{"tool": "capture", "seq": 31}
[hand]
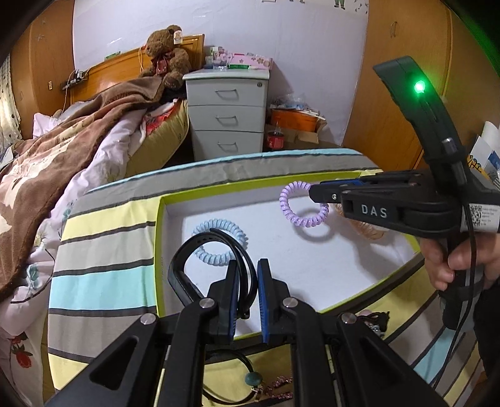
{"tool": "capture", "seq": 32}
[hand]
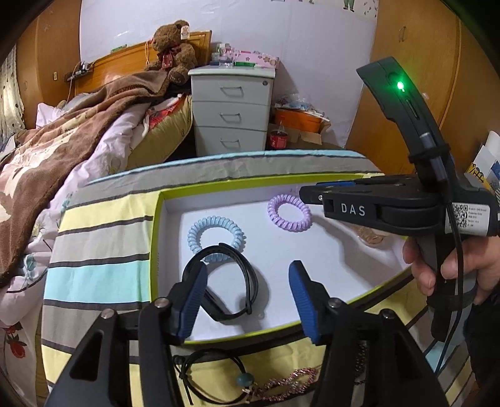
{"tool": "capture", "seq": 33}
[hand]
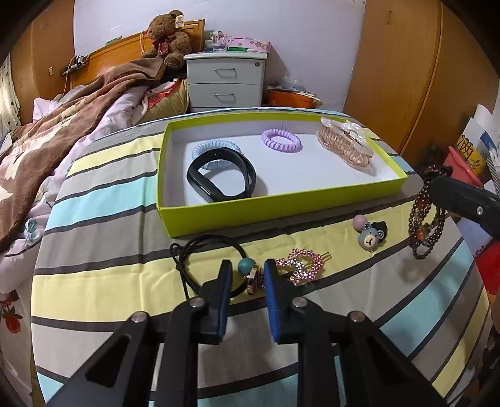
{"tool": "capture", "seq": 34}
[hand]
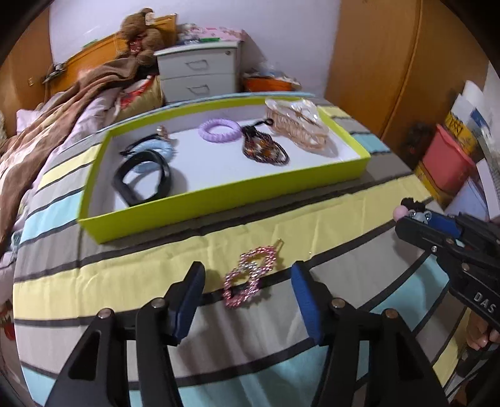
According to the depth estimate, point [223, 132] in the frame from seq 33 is 23.8 cm from the camera.
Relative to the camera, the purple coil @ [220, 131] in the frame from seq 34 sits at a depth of 22.5 cm.
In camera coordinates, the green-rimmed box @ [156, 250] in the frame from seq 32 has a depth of 15.4 cm.
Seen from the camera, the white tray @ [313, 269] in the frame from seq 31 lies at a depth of 17.8 cm.
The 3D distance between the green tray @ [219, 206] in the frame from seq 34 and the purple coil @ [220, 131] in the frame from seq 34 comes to 12.7 cm.
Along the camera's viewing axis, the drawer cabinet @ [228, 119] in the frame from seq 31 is 86.2 cm out.
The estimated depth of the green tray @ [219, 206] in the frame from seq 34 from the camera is 14.7 cm.
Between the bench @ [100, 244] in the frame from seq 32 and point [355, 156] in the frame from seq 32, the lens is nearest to the bench @ [100, 244] in the frame from seq 32.
